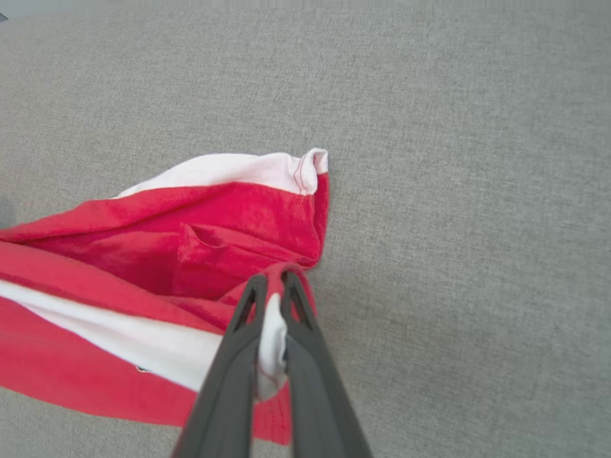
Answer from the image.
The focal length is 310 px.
(1) The point at [375, 124] is how far from the camera? (in millimeters) No need to be exact.
Solution: The camera is separated from the point at [375, 124] by 206 mm.
(2) What depth would a depth sensor at the camera report for the point at [7, 165]? (in millimeters) No need to be exact.
Solution: The distance from the camera to the point at [7, 165] is 277 mm.
(3) The point at [379, 37] and the point at [305, 208]: distance? (in millimeters) No need to be exact.
Solution: The actual distance between the point at [379, 37] and the point at [305, 208] is close to 131 mm.
(4) Between the point at [89, 70] and the point at [379, 37], which is at greater depth?
Solution: Seen from the camera, of the point at [89, 70] and the point at [379, 37] the further one is the point at [89, 70].
(5) depth check: the point at [43, 163] beyond the point at [305, 208]?
Solution: yes
(6) I want to know how far the point at [564, 359] is from the point at [375, 124]. (in millimeters) No need to be exact.
Solution: The point at [564, 359] and the point at [375, 124] are 160 mm apart.
(7) How far do you reckon the point at [7, 165] is from the point at [89, 70]? (in millimeters) No need to be exact.
Solution: A string stretched from the point at [7, 165] to the point at [89, 70] would measure 125 mm.
(8) Estimate the distance between the camera and the point at [564, 359]. (in millimeters) No need to be exact.
Solution: The scene depth at the point at [564, 359] is 158 mm.
